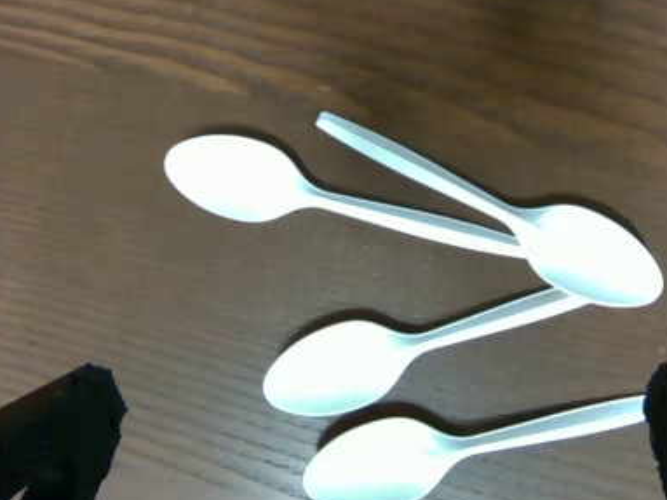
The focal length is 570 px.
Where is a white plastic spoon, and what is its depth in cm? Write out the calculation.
Position in the image: (230, 171)
Edge pixels: (167, 160), (520, 248)
Size in pixels = sqrt((520 - 167)^2 + (248 - 160)^2) = 364 px
Actual size: about 16.7 cm
Distance from the camera = focal length * actual size / size in pixels = 570 * 16.7 / 364 = 26.2 cm
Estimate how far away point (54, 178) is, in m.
0.273
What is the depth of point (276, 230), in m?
0.264
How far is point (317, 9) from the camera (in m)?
0.273
